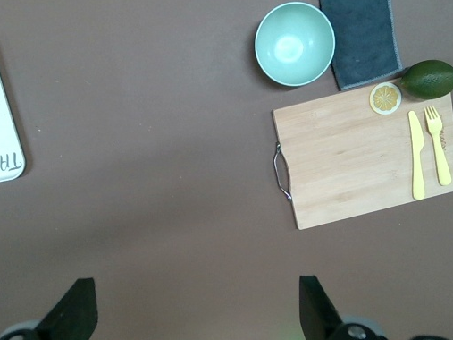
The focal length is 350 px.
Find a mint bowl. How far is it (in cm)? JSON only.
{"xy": [294, 43], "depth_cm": 60.4}
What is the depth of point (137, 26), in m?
0.598
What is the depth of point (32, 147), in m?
0.626
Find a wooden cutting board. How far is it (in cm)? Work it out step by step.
Pixel: (354, 159)
Edges: (356, 89), (385, 207)
Span in pixels = √((385 − 356)² + (207 − 89)²) = 122 px
True span ≈ 23.5 cm
Distance from the camera = focal length × true span ÷ span in pixels = 350 × 23.5 ÷ 122 = 67.4 cm
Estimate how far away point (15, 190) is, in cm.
63.8
